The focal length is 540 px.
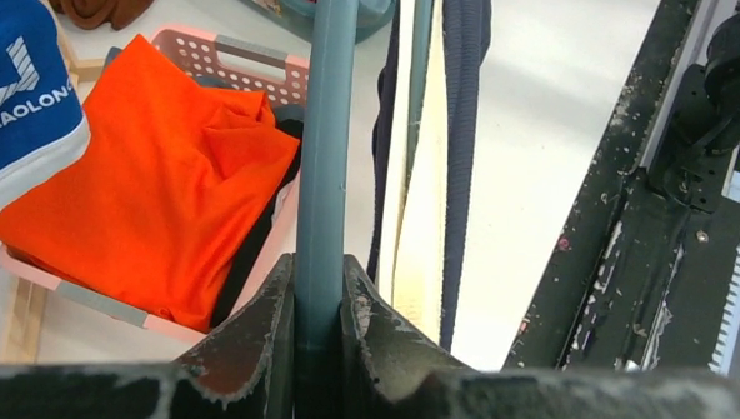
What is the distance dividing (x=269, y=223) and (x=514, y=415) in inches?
17.25

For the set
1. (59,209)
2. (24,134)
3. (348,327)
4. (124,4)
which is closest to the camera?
(348,327)

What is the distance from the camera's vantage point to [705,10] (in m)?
0.732

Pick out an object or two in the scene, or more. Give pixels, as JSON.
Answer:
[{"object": "teal hanger", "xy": [325, 96]}]

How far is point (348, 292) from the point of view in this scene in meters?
0.112

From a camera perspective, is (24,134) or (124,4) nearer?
(24,134)

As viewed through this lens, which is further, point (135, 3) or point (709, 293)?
point (135, 3)

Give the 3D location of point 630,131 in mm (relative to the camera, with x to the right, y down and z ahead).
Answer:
(297, -89, 641)

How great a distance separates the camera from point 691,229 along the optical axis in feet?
1.868

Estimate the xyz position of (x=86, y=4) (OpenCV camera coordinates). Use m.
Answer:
(-0.344, -0.249, 0.621)

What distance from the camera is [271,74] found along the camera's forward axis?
55.3cm

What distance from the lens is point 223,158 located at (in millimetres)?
467

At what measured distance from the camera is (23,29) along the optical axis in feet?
0.644

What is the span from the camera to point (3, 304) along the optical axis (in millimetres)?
477

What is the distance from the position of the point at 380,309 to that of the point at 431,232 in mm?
93

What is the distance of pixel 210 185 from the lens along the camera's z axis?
0.448 m

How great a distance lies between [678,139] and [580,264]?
0.191 meters

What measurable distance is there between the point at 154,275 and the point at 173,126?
0.132m
